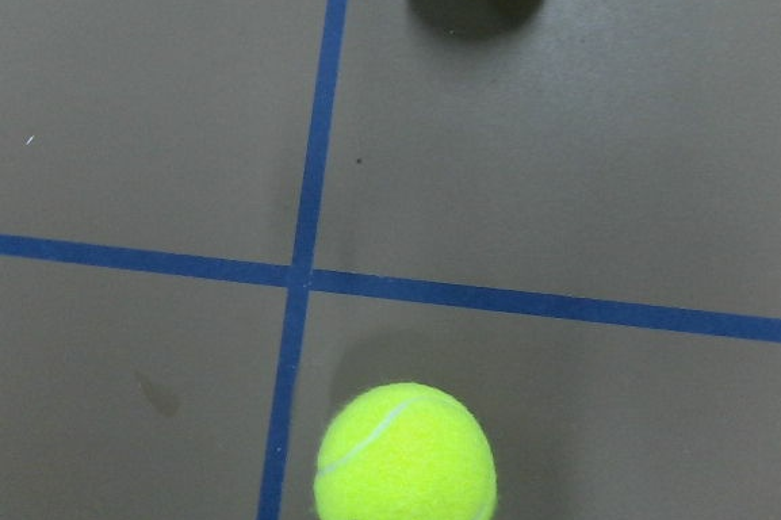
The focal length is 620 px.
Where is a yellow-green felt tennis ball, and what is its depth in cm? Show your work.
Pixel: (404, 454)
Edge pixels: (318, 454), (492, 454)
Size in pixels = 492 − 318 = 174 px
True size ≈ 6.4 cm
Depth = focal length × true size / size in pixels = 620 × 6.4 / 174 = 22.8 cm
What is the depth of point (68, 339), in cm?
29.6
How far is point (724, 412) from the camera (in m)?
0.267
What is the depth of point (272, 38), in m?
0.307
